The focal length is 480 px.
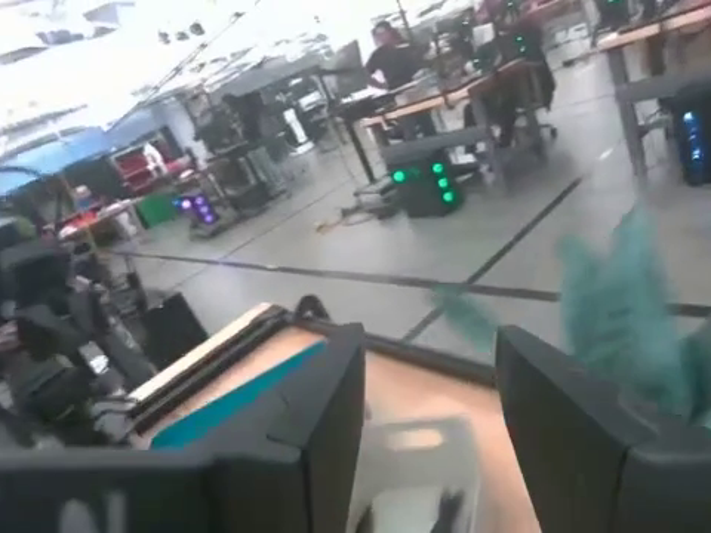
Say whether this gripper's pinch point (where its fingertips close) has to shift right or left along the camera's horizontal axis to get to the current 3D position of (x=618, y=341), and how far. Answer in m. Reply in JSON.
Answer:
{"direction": "right", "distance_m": 0.136}

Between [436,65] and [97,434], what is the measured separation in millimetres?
3637

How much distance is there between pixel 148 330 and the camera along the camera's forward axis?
2710 mm

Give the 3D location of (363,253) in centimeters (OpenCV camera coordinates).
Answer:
(7.1, -9.9, 376.5)

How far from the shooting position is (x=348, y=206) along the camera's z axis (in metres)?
5.03

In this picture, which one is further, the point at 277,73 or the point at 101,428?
the point at 277,73

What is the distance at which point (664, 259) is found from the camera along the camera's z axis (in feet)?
6.89

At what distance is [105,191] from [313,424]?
5.68m

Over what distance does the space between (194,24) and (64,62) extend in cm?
122.6

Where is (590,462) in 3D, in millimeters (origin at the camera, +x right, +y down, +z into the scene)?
(33, 28, 66)

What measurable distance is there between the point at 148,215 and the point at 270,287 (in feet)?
7.11

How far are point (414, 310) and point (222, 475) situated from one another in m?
2.64

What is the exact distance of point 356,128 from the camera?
14.506ft

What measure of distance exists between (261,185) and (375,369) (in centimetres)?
502.8

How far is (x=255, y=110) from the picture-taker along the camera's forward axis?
5.17 m

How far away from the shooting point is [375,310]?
9.345 feet

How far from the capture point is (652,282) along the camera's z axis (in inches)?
10.59

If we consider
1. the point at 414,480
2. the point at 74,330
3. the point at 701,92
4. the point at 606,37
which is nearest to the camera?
the point at 414,480

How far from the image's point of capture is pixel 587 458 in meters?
0.07

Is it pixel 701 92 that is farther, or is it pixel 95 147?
pixel 95 147

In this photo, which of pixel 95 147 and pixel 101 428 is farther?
pixel 95 147

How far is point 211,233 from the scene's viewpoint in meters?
5.83

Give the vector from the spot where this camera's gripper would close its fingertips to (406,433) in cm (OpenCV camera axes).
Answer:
(2.7, 13.1, 32.3)

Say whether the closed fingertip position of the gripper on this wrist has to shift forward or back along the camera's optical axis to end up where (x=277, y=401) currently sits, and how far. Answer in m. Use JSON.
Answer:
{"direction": "back", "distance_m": 0.039}

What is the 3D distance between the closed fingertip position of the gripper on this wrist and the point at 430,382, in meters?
0.51

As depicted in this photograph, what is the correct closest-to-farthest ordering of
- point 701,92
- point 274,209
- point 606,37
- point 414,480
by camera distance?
1. point 414,480
2. point 701,92
3. point 606,37
4. point 274,209

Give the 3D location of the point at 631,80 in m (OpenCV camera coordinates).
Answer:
(1.647, -1.111, 2.732)
